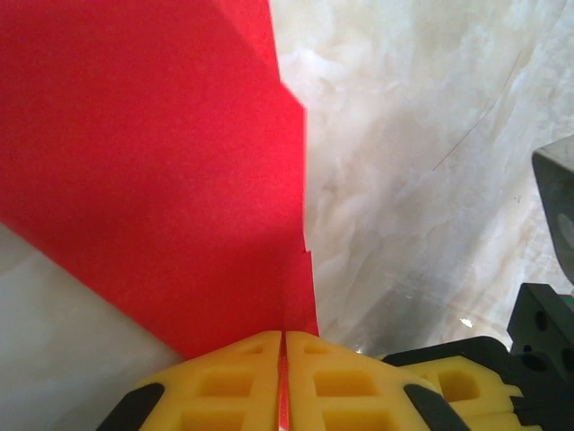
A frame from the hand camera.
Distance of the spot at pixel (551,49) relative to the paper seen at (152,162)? 20.7 centimeters
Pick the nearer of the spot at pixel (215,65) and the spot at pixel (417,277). the spot at pixel (215,65)
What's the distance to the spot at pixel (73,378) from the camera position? 6.4 centimeters
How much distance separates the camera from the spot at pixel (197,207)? 7.0 centimeters
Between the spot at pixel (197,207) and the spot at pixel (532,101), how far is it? 18.7 centimeters
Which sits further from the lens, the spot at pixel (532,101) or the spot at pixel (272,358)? the spot at pixel (532,101)
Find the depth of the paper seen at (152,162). 6.2 centimeters
